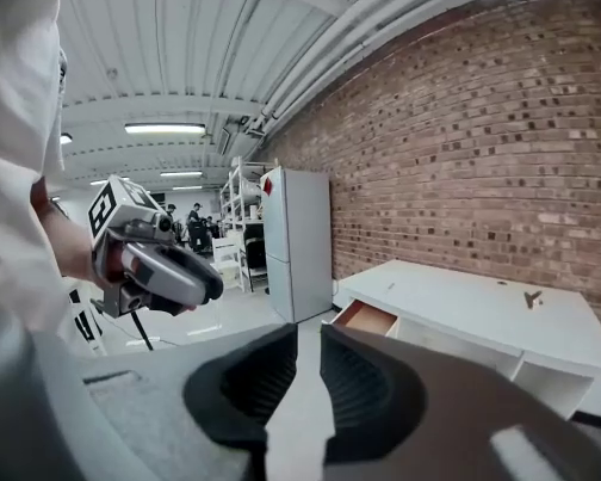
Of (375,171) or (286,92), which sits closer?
(375,171)

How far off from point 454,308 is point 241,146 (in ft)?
13.101

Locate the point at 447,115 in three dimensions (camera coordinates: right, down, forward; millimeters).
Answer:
(909, -772, 778)

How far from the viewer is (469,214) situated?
0.806 metres

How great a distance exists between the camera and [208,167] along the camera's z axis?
4.431 metres

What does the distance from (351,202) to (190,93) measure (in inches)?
105.13

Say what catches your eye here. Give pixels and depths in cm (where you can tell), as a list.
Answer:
- desk (484, 301)
- drawer (370, 316): 93.9 cm

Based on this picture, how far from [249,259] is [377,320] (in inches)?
81.02

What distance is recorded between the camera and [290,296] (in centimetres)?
167.0

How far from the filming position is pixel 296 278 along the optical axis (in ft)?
5.509

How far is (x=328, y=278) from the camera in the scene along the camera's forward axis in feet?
6.242

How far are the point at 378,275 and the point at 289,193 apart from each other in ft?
3.260

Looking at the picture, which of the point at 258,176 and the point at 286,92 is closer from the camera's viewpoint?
the point at 286,92

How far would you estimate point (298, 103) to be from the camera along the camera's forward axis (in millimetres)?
1884

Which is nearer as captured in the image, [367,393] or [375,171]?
[367,393]

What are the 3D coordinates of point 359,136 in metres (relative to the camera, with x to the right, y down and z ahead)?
(0.520, -0.920, 1.416)

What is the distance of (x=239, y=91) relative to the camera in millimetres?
2071

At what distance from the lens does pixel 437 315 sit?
0.544 meters
